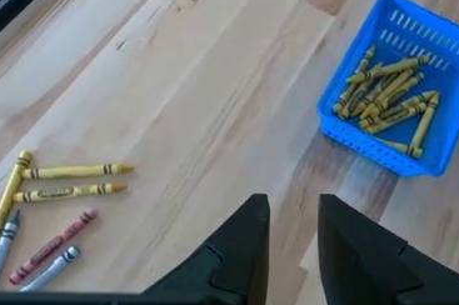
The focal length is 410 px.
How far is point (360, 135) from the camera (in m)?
0.34
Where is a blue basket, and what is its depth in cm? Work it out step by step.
Location: (408, 33)
Edges: (370, 158), (441, 17)
Span in pixels = √((441 - 370)² + (158 - 17)²) = 158 px
Real span ≈ 15.1 cm
Depth = focal length · real span / span in pixels = 410 · 15.1 / 158 = 39.2 cm
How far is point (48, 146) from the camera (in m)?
0.36
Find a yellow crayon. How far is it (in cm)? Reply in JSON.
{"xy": [24, 159], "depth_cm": 34.9}
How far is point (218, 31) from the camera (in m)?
0.42
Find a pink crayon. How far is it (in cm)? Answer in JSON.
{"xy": [58, 241], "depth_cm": 32.9}
